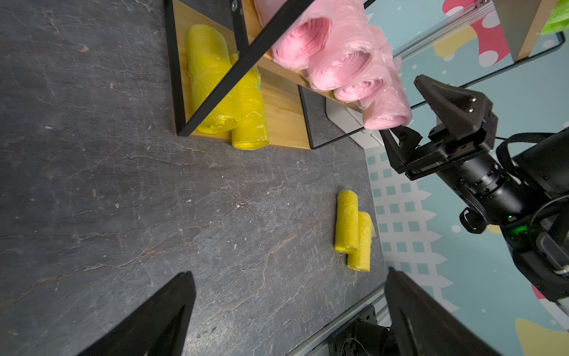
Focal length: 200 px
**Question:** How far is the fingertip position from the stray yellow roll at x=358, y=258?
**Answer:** ~16.0 in

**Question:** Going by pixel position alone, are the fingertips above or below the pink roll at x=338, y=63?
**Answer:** below

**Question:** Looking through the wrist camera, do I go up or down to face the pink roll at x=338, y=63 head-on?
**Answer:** up

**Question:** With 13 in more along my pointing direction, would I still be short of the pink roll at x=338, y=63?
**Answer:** no

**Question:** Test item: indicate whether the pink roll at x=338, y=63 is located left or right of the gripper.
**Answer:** right

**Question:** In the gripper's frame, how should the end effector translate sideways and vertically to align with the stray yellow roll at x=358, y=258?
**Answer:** 6.4 in right and 10.8 in down

